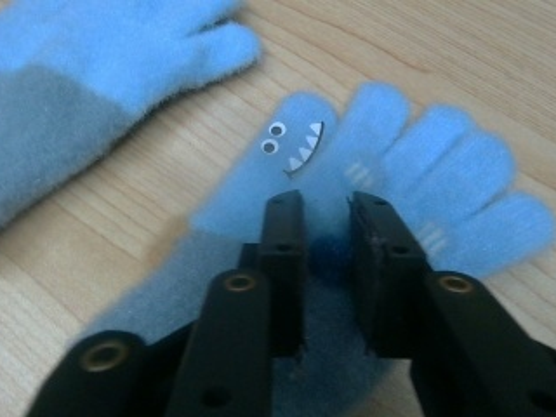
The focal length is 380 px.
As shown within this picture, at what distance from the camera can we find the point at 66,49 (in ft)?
0.40

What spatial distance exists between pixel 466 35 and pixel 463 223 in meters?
0.10

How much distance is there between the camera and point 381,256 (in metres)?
0.07

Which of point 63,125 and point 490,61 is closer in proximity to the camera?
point 63,125

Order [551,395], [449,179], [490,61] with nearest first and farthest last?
1. [551,395]
2. [449,179]
3. [490,61]

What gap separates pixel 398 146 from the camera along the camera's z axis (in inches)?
4.37

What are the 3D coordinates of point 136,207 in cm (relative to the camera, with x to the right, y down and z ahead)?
(-4.3, 0.0, 11.7)

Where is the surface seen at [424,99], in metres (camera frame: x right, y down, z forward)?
(0.055, -0.040, 0.138)

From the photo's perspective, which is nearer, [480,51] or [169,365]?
[169,365]

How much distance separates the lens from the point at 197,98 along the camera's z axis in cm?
13.3

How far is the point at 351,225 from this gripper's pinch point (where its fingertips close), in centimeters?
1.8

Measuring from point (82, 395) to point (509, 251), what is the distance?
10.6 cm

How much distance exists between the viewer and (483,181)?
4.12 inches

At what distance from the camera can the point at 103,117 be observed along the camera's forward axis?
119mm

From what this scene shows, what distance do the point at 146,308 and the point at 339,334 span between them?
0.165 feet

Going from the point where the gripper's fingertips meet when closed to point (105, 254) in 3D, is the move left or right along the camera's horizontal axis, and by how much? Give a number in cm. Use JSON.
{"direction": "left", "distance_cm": 6.2}

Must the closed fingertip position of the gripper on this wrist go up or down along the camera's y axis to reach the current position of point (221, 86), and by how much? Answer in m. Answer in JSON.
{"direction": "up", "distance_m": 0.050}

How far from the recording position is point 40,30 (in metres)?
0.13

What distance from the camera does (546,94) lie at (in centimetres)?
14.2

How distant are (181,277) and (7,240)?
2.10 inches

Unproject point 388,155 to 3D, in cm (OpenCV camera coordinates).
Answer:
(3.2, -1.5, 11.0)

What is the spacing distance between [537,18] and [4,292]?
22.1 cm

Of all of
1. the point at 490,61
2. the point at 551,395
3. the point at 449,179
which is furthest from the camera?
the point at 490,61

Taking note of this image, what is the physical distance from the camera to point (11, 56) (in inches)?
4.88

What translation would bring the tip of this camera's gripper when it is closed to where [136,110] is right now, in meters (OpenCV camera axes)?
(-0.057, -0.038, 0.010)

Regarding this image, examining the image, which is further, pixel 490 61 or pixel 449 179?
pixel 490 61

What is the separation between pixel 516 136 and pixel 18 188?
16.4cm
